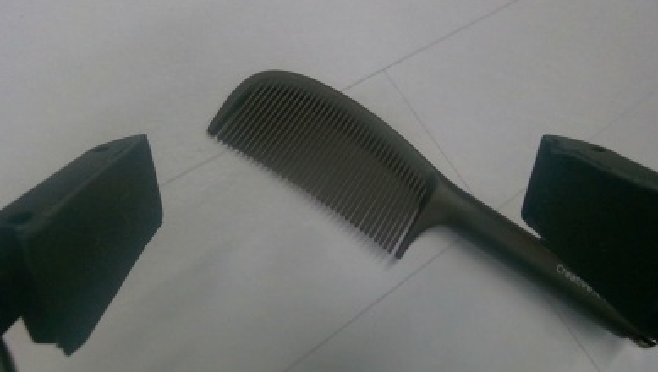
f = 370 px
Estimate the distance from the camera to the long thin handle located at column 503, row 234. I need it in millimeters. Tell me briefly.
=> Close to 171 millimetres.
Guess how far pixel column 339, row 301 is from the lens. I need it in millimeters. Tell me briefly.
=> Depth: 160 millimetres.
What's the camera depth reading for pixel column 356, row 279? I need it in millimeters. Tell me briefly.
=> About 163 millimetres.
